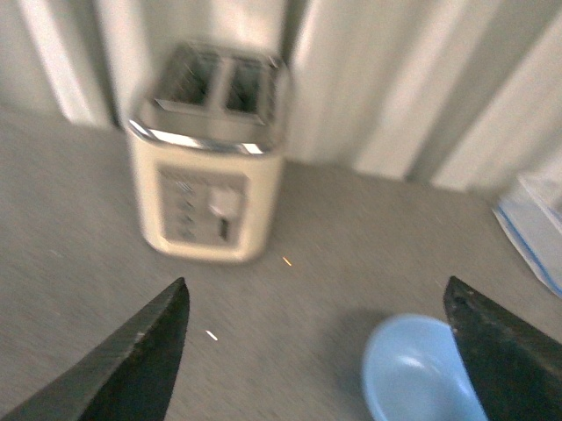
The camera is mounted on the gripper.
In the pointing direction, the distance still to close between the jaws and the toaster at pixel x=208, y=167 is 0.260 m.
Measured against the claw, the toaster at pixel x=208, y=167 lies left.
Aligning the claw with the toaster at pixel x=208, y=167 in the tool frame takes 0.083 m to the left and 0.068 m down.
